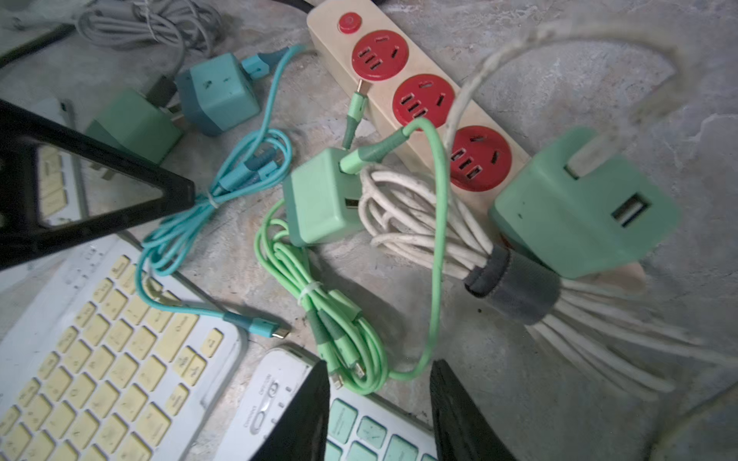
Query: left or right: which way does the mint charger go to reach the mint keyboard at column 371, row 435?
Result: left
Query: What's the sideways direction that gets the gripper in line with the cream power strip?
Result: left
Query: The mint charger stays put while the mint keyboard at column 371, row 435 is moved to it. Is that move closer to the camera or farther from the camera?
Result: closer
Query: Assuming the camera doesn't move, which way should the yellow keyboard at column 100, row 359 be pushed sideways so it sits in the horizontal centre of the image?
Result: right
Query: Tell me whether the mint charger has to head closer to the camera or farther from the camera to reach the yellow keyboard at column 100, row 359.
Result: farther
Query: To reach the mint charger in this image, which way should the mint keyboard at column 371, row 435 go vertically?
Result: up
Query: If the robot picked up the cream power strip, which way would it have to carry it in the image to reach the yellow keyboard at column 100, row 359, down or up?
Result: down
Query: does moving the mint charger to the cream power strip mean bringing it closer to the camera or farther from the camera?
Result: farther
